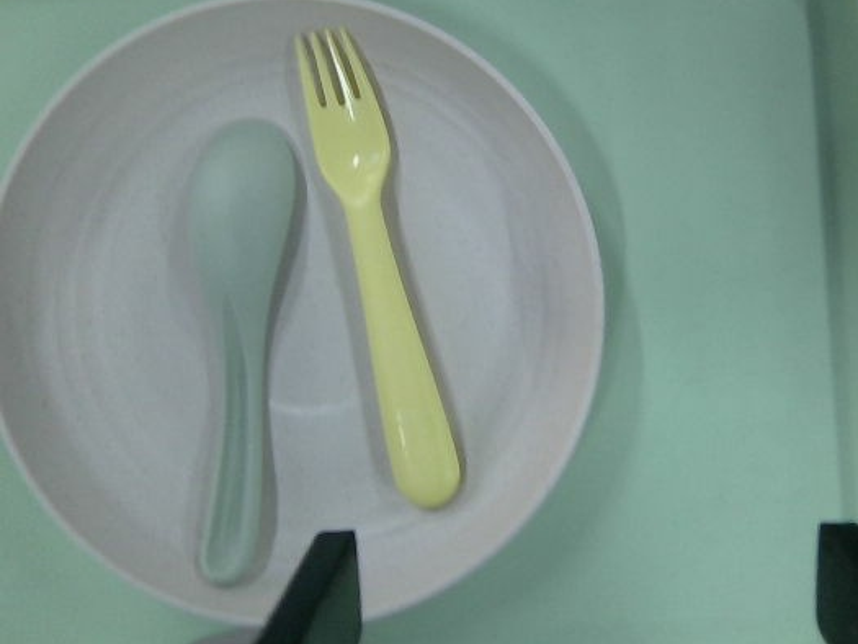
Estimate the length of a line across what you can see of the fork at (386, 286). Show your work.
Physical span ≈ 16.6 cm
Edges: (324, 30), (439, 505)
Span in pixels = √((439 - 324)² + (505 - 30)²) = 489 px
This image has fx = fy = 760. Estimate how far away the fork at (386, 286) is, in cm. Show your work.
Depth = focal length × physical span / span in pixels = 760 × 16.6 / 489 = 25.8 cm
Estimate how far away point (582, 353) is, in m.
0.258
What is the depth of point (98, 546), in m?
0.253
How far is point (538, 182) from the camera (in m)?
0.254
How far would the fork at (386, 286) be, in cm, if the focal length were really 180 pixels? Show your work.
Depth = focal length × physical span / span in pixels = 180 × 16.6 / 489 = 6.1 cm
